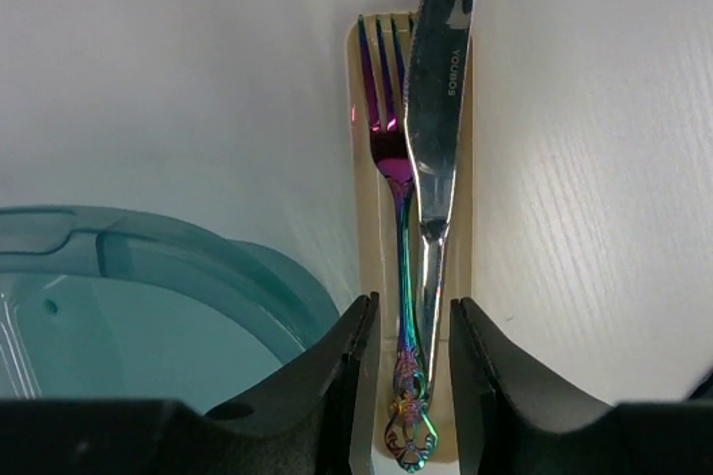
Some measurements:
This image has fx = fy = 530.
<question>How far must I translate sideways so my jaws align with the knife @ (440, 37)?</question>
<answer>right by 10 millimetres</answer>
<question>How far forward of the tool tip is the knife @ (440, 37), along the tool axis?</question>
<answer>91 millimetres</answer>
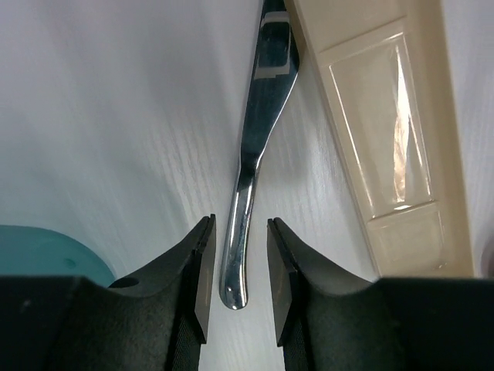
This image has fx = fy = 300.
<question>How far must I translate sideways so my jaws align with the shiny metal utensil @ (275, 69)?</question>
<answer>right by 17 millimetres</answer>
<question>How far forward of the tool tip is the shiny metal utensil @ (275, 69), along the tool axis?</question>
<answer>52 millimetres</answer>
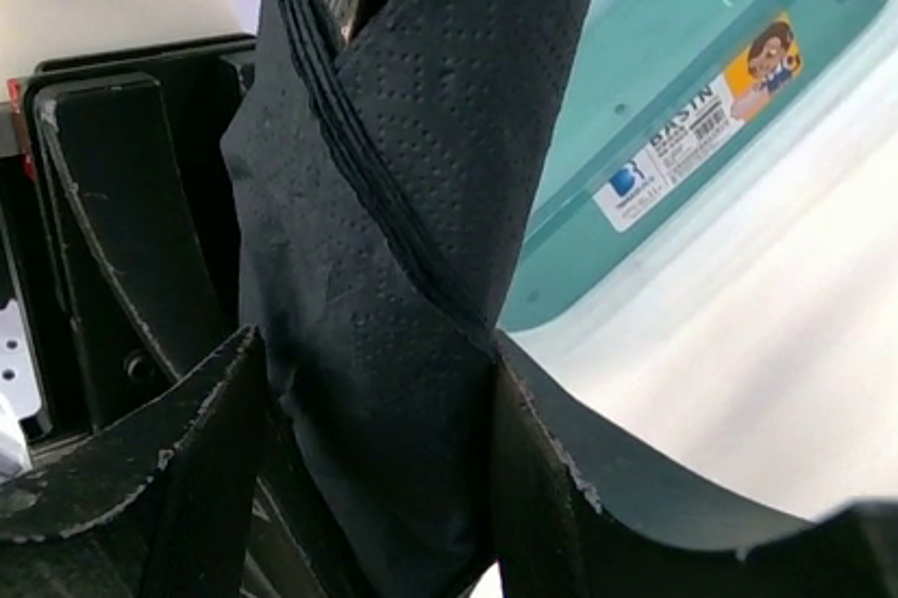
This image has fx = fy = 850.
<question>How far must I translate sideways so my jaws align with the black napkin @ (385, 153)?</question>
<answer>right by 3 millimetres</answer>
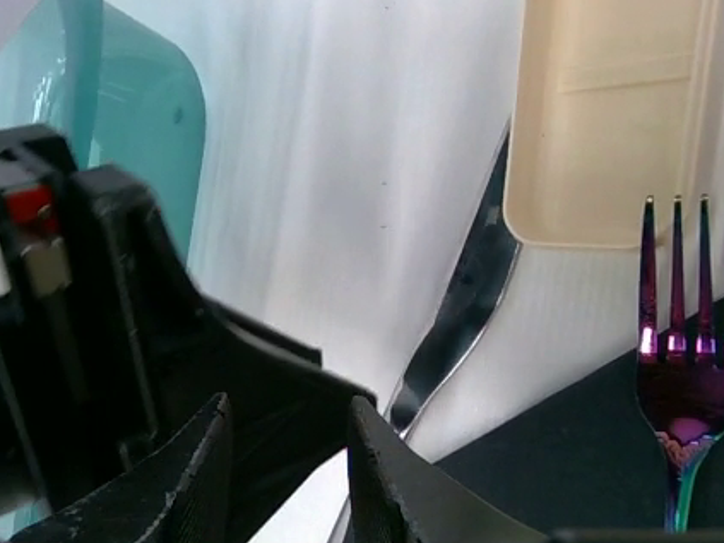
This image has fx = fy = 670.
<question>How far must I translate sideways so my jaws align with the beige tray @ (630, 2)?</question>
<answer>right by 97 millimetres</answer>
